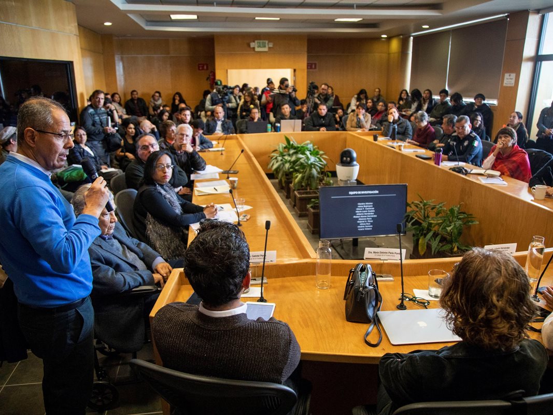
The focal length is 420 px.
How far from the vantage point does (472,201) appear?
369cm

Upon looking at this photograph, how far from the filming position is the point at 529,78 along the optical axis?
23.7 feet

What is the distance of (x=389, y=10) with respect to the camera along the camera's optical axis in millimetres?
7850

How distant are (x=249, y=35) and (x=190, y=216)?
889 centimetres

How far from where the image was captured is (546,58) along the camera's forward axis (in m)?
6.90

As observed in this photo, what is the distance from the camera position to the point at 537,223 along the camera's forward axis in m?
2.89

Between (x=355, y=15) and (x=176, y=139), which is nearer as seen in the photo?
(x=176, y=139)

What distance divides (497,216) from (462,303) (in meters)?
2.54

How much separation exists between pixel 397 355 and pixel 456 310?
0.81 feet

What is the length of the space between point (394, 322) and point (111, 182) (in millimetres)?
2681

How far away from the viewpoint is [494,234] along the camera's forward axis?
339cm

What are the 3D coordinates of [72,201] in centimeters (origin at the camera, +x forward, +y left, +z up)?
(198, 99, 3)

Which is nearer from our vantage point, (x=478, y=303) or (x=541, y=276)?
(x=478, y=303)

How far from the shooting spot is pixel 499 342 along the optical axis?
1075 mm

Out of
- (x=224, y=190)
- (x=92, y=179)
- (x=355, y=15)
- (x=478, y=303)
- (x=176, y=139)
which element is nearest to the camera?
(x=478, y=303)

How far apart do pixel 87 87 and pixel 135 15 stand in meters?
1.72

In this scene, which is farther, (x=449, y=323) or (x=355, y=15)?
(x=355, y=15)

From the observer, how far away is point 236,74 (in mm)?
10913

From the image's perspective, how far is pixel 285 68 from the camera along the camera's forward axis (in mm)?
11003

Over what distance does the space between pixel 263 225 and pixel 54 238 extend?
63.2 inches

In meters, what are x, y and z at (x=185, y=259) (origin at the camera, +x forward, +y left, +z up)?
(1.15, 0.25, -0.14)

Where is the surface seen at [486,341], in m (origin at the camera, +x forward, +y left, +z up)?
(1.07, -0.54, -0.34)

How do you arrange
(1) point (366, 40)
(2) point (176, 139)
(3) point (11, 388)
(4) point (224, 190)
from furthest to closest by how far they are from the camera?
(1) point (366, 40) > (2) point (176, 139) > (4) point (224, 190) > (3) point (11, 388)
